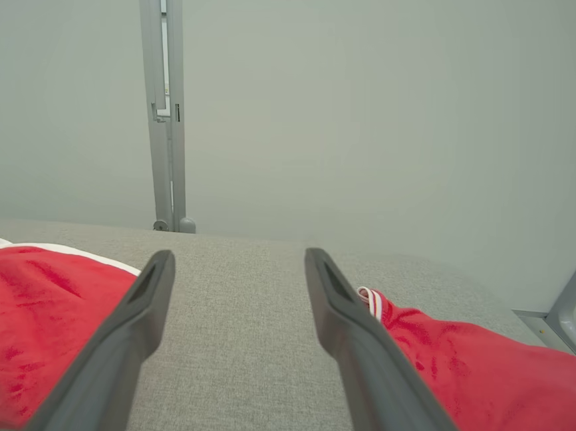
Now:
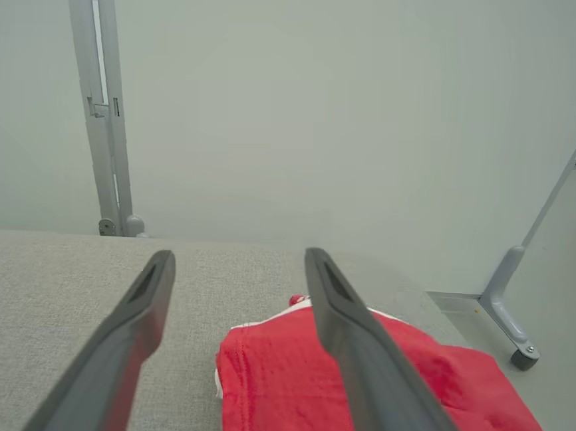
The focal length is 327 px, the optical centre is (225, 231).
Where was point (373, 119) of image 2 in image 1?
[434, 123]
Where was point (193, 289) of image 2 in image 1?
[260, 281]
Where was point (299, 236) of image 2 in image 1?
[352, 244]
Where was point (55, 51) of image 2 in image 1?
[124, 60]
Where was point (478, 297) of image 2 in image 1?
[544, 316]
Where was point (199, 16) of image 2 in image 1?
[261, 24]
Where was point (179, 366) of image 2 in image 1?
[256, 352]
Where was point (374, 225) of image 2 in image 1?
[431, 234]
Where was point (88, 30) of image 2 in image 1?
[155, 39]
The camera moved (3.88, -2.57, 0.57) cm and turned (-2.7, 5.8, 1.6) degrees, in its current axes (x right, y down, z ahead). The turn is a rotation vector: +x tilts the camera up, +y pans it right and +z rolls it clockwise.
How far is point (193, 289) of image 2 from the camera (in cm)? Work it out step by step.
Match in image 1: (260, 281)
Lens distortion: small
With the camera's turn undone = (260, 281) rotated by (2.7, -5.8, -1.6) degrees = (228, 265)
Disparity in x = 228 - 193 = 35 px
Pixels from centre = 228 - 225 = 3 px
Depth = (focal length * move right - pixels from centre * move ahead) / disparity = (327 * 3.88 - 3 * 0.57) / 35 = (1268.76 - 1.71) / 35 = 1267.05 / 35 = 36.2 cm
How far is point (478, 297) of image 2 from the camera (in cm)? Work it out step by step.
Match in image 1: (544, 316)
Lens distortion: too large to triangulate
Estimated depth ~ 86.0 cm
